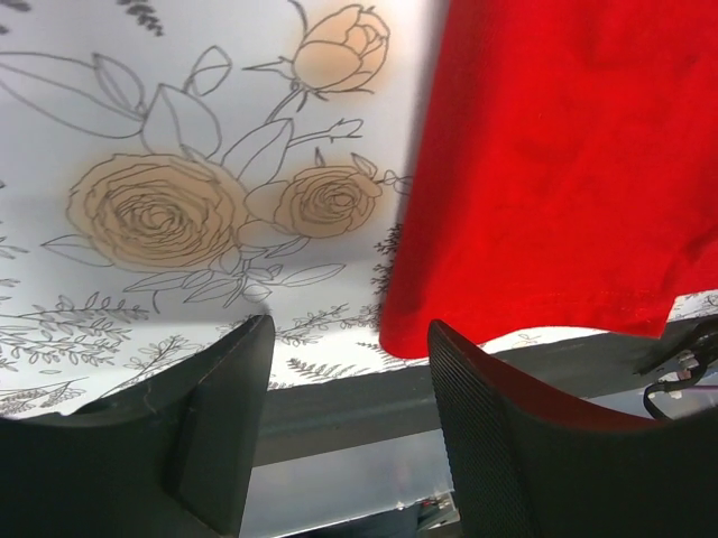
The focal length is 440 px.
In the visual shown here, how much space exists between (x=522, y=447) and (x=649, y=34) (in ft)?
0.29

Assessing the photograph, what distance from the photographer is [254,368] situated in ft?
0.40

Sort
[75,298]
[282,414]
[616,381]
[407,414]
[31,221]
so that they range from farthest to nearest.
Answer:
[616,381] > [407,414] > [282,414] > [75,298] > [31,221]

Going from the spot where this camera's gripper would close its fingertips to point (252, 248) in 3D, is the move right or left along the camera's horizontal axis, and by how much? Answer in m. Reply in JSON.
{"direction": "left", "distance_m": 0.026}

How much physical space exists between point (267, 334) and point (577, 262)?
11.1 cm

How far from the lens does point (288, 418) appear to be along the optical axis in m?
0.24

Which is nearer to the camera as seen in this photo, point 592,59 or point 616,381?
point 592,59

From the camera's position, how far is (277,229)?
118 mm

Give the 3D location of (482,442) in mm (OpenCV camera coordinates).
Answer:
(25, 32, 83)

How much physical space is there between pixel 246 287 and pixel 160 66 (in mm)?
71

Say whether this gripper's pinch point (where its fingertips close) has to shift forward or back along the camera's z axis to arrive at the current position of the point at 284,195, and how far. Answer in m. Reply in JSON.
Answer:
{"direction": "back", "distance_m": 0.040}

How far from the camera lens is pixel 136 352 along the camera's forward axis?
15.1 cm

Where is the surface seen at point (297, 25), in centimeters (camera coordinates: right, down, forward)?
(-0.9, -4.4, 7.7)

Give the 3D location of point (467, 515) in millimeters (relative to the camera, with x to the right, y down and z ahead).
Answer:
(26, 53, 95)

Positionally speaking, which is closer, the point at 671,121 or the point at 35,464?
the point at 35,464

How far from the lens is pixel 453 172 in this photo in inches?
4.28

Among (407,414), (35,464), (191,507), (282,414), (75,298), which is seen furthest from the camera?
(407,414)

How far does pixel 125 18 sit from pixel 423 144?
0.213 feet

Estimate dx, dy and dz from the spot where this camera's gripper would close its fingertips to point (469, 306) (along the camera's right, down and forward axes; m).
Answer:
(0.045, -0.006, 0.013)

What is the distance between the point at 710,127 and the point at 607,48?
2.02 inches

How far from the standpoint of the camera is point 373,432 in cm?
29.4

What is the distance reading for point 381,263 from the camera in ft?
0.47

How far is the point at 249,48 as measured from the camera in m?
0.08

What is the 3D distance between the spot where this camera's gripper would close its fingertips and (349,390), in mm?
87

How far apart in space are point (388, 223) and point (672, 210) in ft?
0.32

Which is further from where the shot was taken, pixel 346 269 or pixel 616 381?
pixel 616 381

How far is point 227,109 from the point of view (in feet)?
0.28
